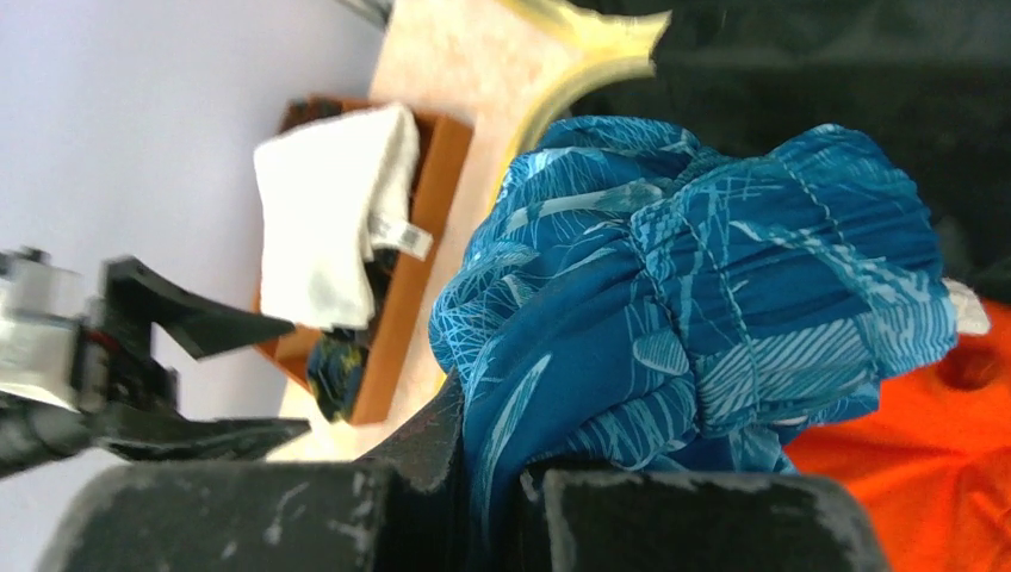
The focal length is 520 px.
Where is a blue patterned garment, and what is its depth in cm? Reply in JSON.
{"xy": [693, 297], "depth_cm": 8.9}
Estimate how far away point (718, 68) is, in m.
0.318
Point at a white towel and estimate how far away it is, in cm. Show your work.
Position in the image: (335, 167)
Edges: (336, 117), (336, 325)
Size in the image = 325 − 117 = 208 px
Actual size ≈ 23.0 cm
Distance from the camera = focal length × actual size / size in the image = 520 × 23.0 / 208 = 57.5 cm
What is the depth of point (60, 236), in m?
0.532
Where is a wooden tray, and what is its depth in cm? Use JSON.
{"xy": [444, 134], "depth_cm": 53.4}
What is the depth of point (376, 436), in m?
0.603
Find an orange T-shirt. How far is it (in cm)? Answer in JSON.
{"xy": [917, 458], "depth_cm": 29.8}
